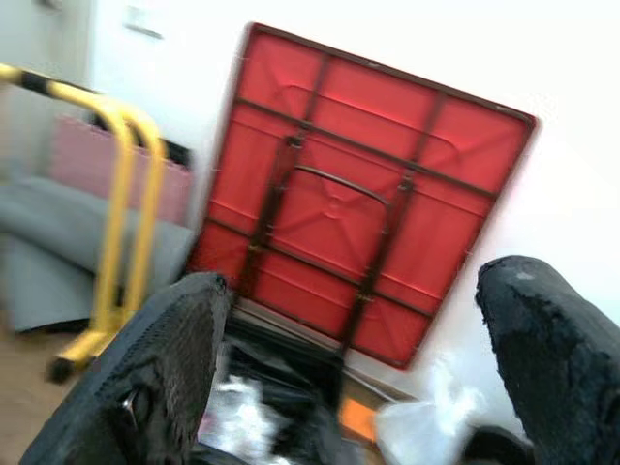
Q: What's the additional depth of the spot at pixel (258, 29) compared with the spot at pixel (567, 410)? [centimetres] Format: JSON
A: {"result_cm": 108.8}
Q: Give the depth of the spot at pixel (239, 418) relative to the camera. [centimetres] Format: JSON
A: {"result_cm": 93.3}
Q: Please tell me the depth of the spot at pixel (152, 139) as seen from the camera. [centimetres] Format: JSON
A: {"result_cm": 106.3}
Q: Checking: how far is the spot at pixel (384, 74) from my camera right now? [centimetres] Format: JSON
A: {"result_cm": 110.9}
